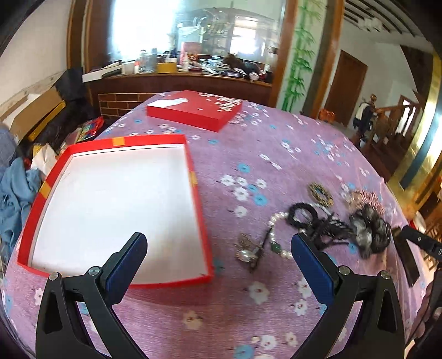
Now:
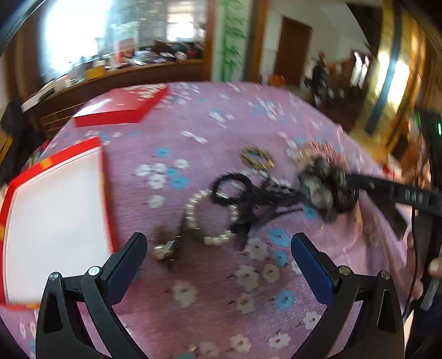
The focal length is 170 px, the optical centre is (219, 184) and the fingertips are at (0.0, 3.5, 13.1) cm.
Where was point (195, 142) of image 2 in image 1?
[271, 166]
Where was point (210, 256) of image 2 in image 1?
[282, 266]
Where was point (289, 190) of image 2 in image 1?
[345, 227]
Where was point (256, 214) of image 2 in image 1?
[323, 241]
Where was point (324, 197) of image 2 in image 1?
[365, 237]
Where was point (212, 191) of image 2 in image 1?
[288, 214]
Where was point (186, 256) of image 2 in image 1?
[264, 263]
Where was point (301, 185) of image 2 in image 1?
[351, 224]
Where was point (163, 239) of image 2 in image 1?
[247, 245]
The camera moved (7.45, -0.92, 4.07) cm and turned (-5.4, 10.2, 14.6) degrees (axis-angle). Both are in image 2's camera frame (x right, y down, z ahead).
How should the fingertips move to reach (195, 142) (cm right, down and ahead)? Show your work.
Same point in image 1: (271, 166)
Lens distortion: too large to triangulate
Depth by eye ≈ 30.2 cm
Right of the camera ≈ -4.4 cm
Down from the camera ≈ -7.8 cm
Offset = (right, down, depth) - fingertips = (-4.4, -7.8, 30.2) - (0.0, 3.5, 13.1) = (-4.4, -11.3, 17.1) cm
Would the fingertips close on that exact spot? no
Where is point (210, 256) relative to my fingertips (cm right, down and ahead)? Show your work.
Same point in image 1: (282, 266)
Lens distortion: too large to triangulate
Depth by eye ≈ 16.5 cm
Right of the camera ≈ -0.9 cm
Down from the camera ≈ 7.4 cm
Offset = (right, down, depth) - fingertips = (-0.9, 7.4, 16.5) - (0.0, 3.5, 13.1) = (-0.9, 3.9, 3.4) cm
Would the fingertips close on that exact spot? no
